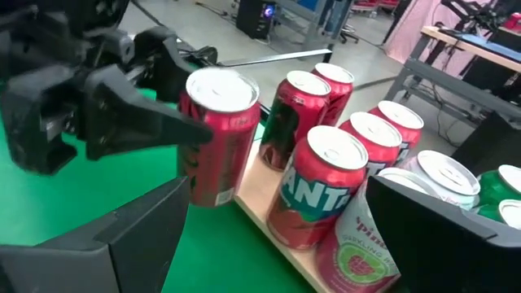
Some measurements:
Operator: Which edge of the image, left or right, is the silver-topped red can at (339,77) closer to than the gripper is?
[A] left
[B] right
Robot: [B]
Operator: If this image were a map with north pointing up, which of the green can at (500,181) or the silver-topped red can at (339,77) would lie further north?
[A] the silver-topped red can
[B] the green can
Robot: [A]
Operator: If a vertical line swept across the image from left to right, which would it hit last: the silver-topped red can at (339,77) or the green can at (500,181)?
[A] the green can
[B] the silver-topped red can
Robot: [A]
